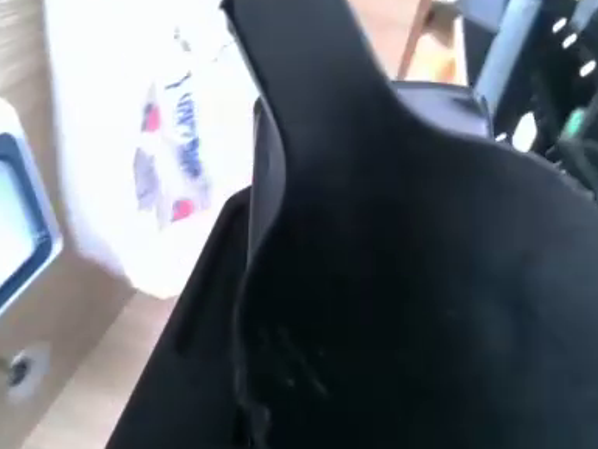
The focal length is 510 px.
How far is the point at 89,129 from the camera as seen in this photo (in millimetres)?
343

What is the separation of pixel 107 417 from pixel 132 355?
0.248 feet

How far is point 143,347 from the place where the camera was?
58.5cm

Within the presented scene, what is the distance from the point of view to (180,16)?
42.8 centimetres

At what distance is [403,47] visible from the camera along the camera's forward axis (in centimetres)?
79.8

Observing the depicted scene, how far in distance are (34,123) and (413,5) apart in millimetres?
594

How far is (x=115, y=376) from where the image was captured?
1.798 feet

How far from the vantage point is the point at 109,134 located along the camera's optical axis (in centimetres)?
33.7

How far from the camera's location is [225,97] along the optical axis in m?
0.48

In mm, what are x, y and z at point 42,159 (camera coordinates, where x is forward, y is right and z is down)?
(388, -195, -50)

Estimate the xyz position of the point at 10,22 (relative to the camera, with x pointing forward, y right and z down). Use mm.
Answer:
(321, -182, -128)

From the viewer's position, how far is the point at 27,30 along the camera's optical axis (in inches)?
13.31

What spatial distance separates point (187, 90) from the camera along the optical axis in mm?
483

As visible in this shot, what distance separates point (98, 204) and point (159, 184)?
0.550ft

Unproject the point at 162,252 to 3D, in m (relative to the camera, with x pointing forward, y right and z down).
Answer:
(0.507, -0.136, 0.028)
